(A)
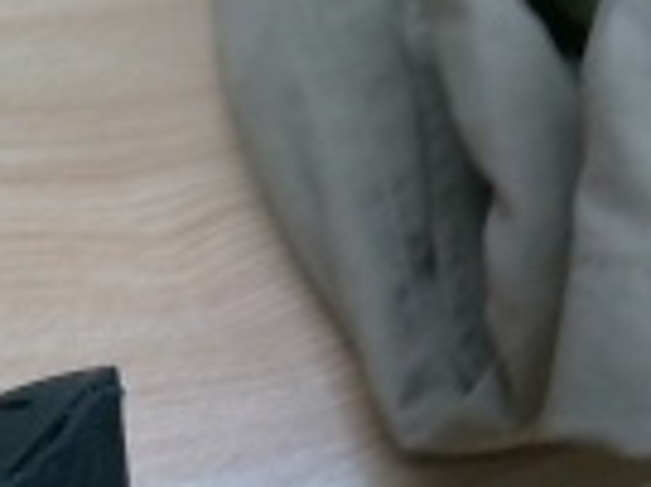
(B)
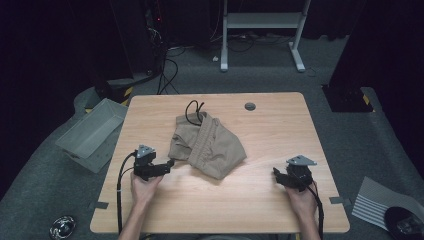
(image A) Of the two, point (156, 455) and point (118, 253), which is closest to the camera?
Point (156, 455)
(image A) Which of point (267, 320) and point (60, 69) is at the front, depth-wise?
Point (267, 320)
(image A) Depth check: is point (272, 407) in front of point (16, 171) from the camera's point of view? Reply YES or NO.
YES
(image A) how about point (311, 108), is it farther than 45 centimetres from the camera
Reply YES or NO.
NO
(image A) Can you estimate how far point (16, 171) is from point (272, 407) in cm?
~6.5 centimetres
